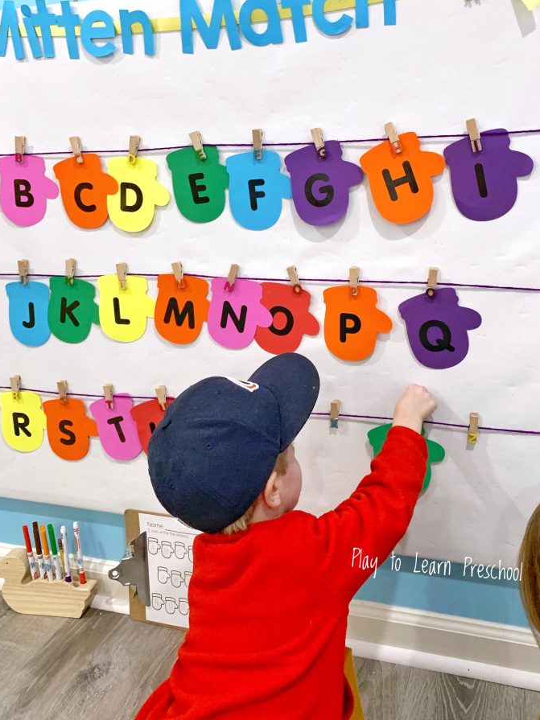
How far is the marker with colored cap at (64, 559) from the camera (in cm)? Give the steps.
Edges: (62, 537), (68, 582)
True size ~ 9.9 cm
Size in the image = sqrt((68 - 62)**2 + (582 - 537)**2) = 45 px
Focal length ~ 620 px
Distance = focal length * true size / size in the image = 620 * 9.9 / 45 = 136.4 cm
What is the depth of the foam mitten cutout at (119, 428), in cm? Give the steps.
Edges: (114, 394), (129, 461)
True size ~ 13.3 cm
Size in the image = sqrt((129 - 114)**2 + (461 - 394)**2) = 69 px
Distance = focal length * true size / size in the image = 620 * 13.3 / 69 = 119.5 cm
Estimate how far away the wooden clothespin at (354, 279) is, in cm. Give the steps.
Edges: (354, 266), (353, 296)
True size ~ 4.8 cm
Size in the image = sqrt((354 - 353)**2 + (296 - 266)**2) = 30 px
Distance = focal length * true size / size in the image = 620 * 4.8 / 30 = 99.2 cm
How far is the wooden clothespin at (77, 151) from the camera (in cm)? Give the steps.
Edges: (74, 136), (80, 164)
True size ~ 5.1 cm
Size in the image = sqrt((80 - 74)**2 + (164 - 136)**2) = 29 px
Distance = focal length * true size / size in the image = 620 * 5.1 / 29 = 109.0 cm
